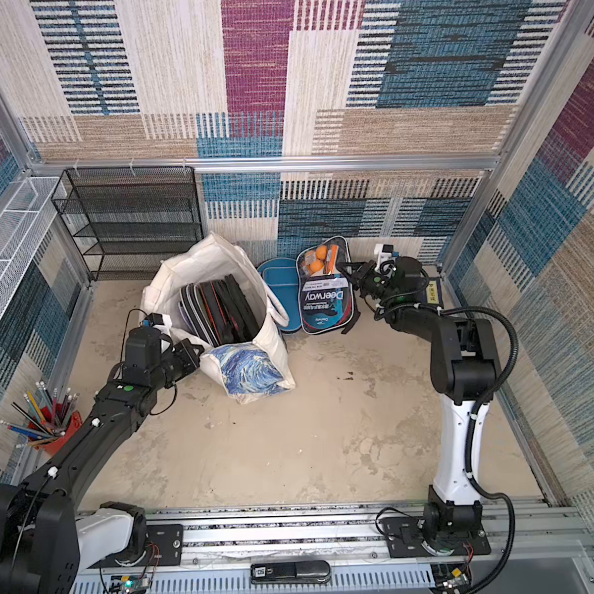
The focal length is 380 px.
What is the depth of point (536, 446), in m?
0.895
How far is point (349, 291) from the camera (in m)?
0.974
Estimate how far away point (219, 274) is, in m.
1.020
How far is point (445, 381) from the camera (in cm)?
62.0
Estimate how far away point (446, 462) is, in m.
0.658
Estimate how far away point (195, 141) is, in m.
0.927
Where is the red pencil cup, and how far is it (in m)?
(48, 422), 0.819 m
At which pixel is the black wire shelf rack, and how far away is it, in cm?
(120, 219), 111.0 cm
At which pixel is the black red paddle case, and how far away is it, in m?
(222, 311), 0.917 m
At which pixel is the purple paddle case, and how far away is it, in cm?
(191, 309), 89.1 cm
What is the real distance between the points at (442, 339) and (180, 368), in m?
0.480
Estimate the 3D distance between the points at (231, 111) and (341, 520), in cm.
93.7
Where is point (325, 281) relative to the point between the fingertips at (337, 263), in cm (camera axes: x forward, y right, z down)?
0.3, -3.3, 5.0
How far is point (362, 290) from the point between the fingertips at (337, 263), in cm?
10.5
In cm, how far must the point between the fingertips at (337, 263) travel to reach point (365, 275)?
10.5
